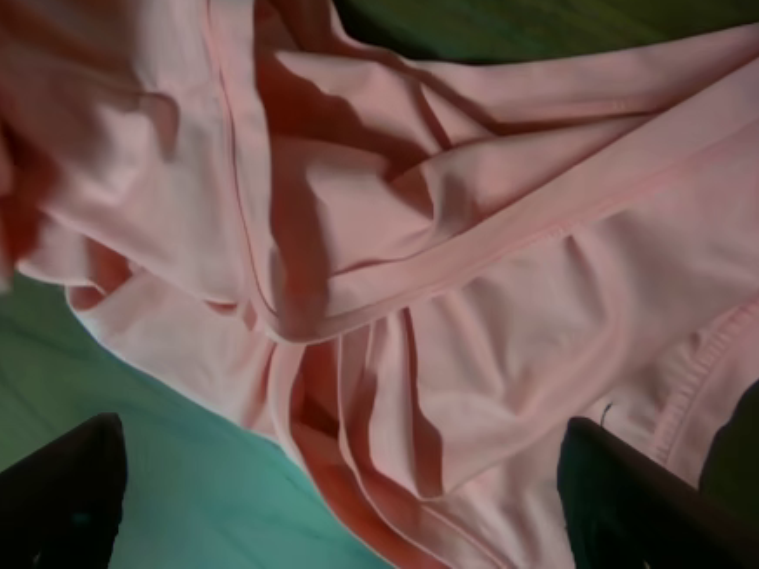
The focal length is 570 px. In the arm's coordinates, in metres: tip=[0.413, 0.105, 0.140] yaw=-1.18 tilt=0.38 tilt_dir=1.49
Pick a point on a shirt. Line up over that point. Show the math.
Shirt: at (490, 291)
Where the gripper would land: (459, 265)
Offset right in the image ≈ 0.010 m
Offset up in the image ≈ -0.014 m
Image right, in the arm's axes = (cos(yaw), sin(yaw)) = (cos(-1.18), sin(-1.18)) = (0.381, -0.925)
Image up, in the arm's axes = (-sin(yaw), cos(yaw)) = (0.925, 0.381)
Move = offset right × image right + offset up × image up = 0.010 × (0.381, -0.925) + (-0.014) × (0.925, 0.381) = (-0.009, -0.015) m
New position = tip + move = (0.413, 0.105) + (-0.009, -0.015) = (0.404, 0.090) m
Distance to move = √((-0.009)² + (-0.015)²) = 0.017 m
Lined up before moving (within 0.02 m)? 0.017 < 0.02, so yes
